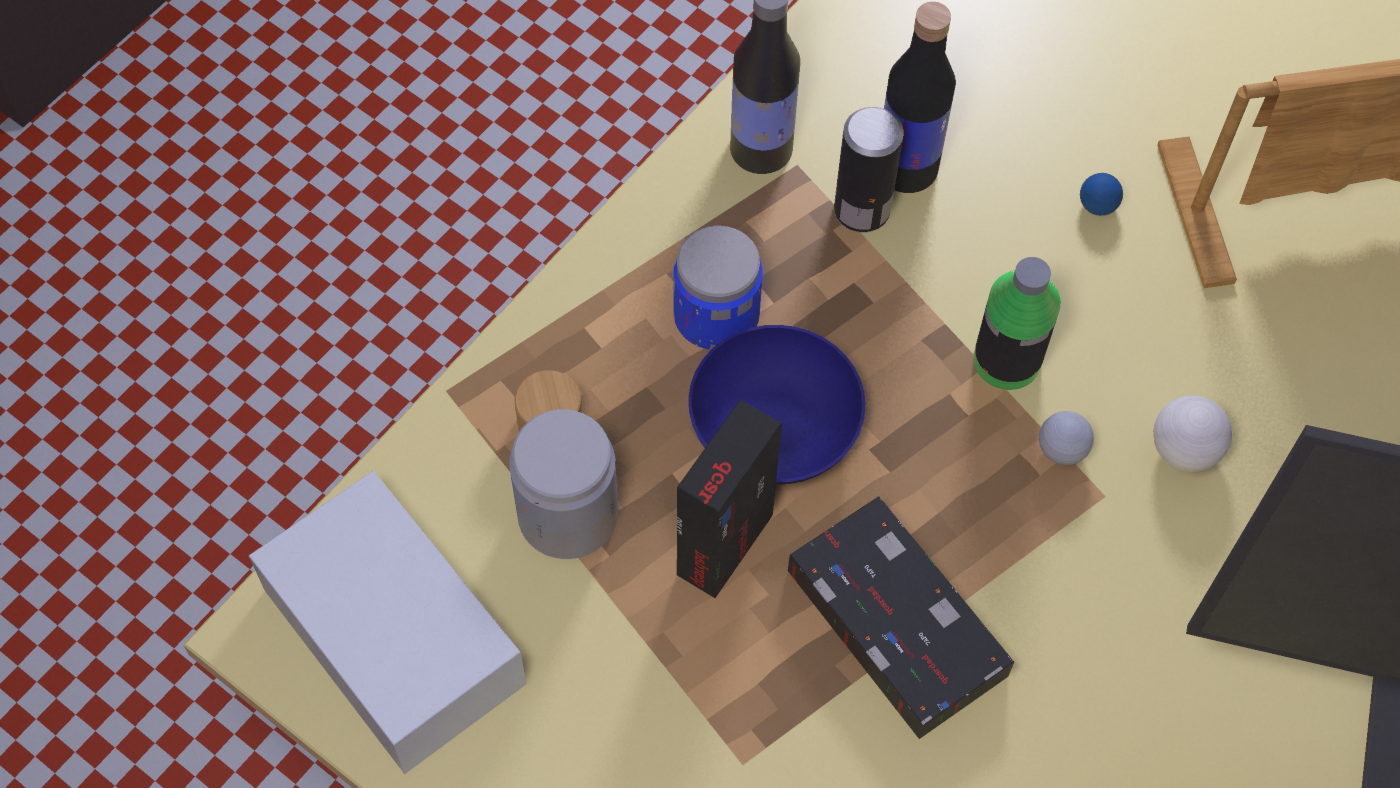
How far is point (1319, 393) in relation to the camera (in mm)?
1893

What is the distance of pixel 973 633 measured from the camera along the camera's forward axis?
5.724ft

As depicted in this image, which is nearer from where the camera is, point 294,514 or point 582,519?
point 582,519

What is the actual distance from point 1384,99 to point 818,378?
0.548 metres

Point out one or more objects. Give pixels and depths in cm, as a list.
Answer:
- can [868,169]: 186.8 cm

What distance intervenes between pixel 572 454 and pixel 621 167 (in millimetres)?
1141

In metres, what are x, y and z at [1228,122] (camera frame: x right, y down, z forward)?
(0.461, -0.237, 1.840)

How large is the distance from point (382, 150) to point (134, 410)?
18.94 inches

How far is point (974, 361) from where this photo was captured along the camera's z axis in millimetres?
1900

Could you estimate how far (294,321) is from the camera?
269.1 centimetres

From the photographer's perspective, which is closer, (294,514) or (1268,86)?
(1268,86)

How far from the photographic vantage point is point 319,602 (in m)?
1.708

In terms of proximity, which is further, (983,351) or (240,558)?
(240,558)

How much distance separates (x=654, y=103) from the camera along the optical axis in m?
2.852

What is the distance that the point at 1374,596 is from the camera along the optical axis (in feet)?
4.993

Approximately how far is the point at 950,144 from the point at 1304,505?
0.685 metres

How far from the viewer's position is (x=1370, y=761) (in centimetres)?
172.6

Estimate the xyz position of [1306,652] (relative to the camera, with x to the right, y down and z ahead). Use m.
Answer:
(0.470, 0.200, 1.634)
